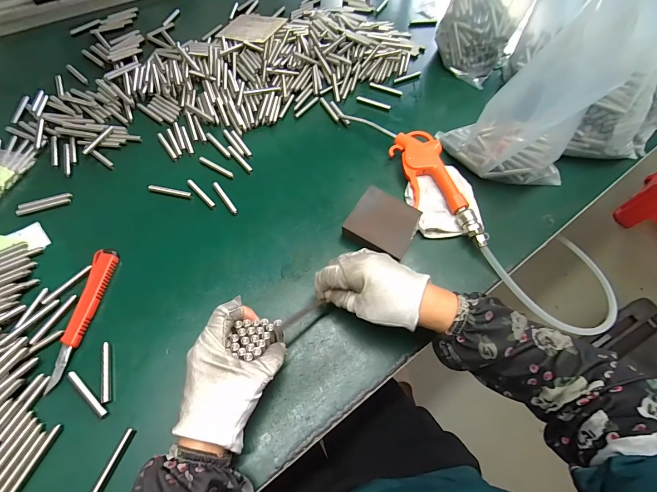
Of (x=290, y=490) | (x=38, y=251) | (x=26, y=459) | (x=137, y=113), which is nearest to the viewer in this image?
(x=26, y=459)

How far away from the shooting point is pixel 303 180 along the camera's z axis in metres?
0.468

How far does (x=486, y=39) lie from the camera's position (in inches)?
21.61

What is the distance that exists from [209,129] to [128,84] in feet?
0.558

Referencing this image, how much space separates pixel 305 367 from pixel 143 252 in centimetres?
24.0

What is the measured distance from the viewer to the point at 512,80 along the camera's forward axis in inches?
15.00

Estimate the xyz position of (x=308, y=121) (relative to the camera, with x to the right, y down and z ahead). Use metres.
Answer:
(-0.033, -0.202, 0.528)

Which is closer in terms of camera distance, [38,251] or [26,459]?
[26,459]

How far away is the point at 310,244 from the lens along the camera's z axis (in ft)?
1.344

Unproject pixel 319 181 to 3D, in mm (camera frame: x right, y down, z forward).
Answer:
(-12, -92, 468)

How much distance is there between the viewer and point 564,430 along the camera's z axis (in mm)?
282

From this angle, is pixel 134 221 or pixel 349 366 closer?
pixel 349 366

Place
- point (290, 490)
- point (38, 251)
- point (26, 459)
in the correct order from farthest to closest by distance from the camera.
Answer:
point (290, 490)
point (38, 251)
point (26, 459)

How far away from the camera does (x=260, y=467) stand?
0.295 m

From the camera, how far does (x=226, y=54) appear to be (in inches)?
22.47

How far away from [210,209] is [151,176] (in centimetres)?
10.4

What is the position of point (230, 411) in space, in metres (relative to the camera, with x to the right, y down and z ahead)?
(-0.080, 0.135, 0.266)

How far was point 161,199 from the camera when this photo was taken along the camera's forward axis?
43.3 cm

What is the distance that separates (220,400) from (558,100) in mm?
433

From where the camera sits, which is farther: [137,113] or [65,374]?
[137,113]

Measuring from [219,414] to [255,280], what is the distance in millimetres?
153

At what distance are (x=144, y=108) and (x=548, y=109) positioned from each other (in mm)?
555

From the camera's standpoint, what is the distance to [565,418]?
0.918 ft
